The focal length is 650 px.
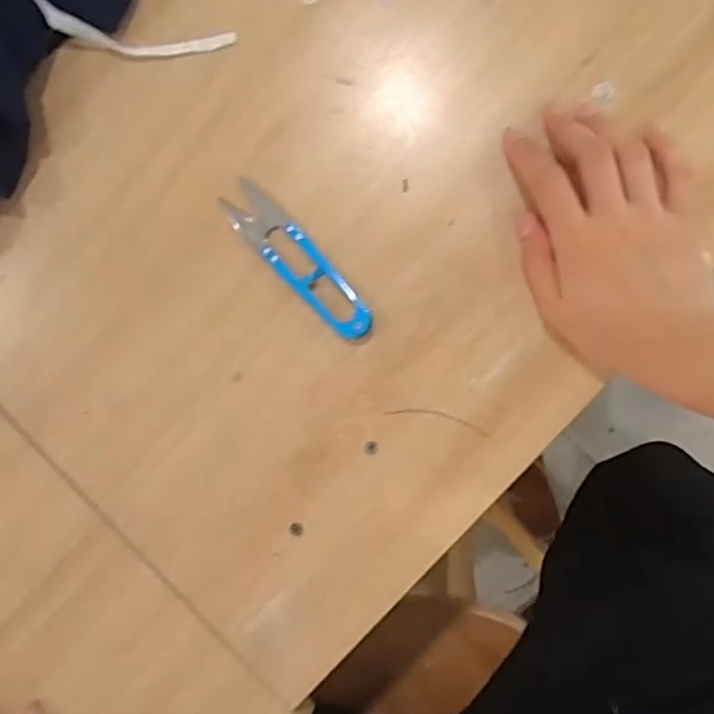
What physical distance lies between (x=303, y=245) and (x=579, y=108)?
17.5 centimetres

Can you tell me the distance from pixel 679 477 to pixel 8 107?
2.111ft

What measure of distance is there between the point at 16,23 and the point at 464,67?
270 millimetres

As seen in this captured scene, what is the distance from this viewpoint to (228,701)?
0.39 m

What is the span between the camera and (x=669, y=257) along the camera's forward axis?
328 mm

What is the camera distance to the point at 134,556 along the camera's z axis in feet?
1.30

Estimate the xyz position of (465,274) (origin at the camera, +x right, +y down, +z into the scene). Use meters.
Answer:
(0.063, -0.048, 0.371)

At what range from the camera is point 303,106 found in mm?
388

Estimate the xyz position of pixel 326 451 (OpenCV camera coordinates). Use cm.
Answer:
(-1.8, 5.6, 38.1)

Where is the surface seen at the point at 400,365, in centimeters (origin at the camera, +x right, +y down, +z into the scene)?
(2.5, 0.5, 37.6)

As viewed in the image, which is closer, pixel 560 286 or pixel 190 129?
pixel 560 286

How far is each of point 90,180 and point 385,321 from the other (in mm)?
206

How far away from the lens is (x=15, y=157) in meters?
0.40

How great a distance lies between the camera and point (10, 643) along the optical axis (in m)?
0.40

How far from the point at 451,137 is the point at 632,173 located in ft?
0.34

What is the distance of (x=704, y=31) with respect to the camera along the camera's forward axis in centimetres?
35.9

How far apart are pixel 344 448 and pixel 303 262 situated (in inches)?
4.44

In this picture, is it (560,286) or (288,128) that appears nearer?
(560,286)

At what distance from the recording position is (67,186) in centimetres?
40.6

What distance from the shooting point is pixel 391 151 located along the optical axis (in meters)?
0.38

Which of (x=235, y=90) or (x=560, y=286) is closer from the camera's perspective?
(x=560, y=286)
